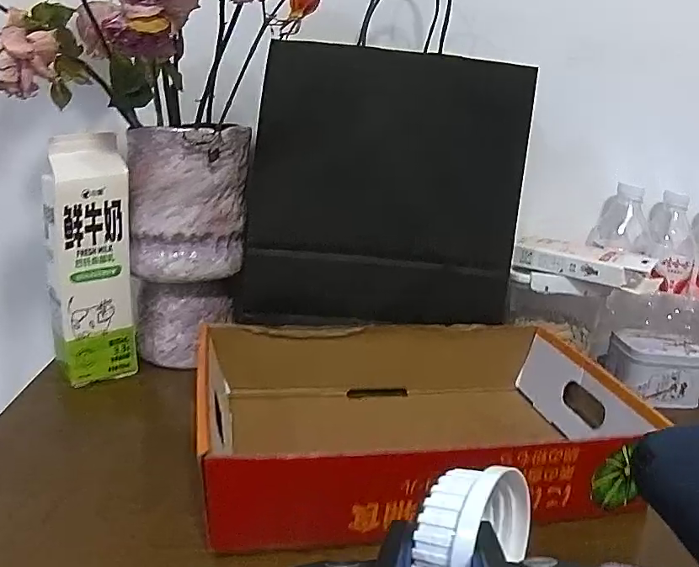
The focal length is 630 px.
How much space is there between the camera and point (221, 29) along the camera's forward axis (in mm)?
502

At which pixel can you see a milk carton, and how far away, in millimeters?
(89,258), 543 millimeters

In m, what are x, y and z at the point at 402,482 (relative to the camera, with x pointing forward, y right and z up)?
(0.355, 0.030, -0.116)

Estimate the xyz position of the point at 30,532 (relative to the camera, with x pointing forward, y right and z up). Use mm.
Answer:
(351, -215, -152)

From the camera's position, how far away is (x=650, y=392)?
0.593 m

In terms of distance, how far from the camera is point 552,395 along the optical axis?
551 mm

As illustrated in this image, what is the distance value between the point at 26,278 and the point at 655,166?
0.768 m

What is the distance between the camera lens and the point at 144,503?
0.395 meters

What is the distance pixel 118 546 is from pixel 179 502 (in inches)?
2.37

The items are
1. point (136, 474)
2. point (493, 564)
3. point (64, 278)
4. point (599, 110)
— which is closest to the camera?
point (493, 564)

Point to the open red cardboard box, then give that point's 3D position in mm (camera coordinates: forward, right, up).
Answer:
(378, 502), at (357, 16, -129)

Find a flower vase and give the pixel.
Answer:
[184, 241]

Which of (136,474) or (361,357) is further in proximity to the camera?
(361,357)

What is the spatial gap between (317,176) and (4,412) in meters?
0.358

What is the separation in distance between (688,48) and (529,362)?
431 millimetres

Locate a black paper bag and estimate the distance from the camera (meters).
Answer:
[391,191], 0.577 meters

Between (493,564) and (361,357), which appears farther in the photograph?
(361,357)

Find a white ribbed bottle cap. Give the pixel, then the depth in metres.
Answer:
[475, 523], 0.123 metres

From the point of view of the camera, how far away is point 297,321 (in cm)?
60.4

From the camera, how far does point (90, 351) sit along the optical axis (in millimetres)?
562

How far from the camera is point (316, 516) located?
35.1 centimetres

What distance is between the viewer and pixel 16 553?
328 mm
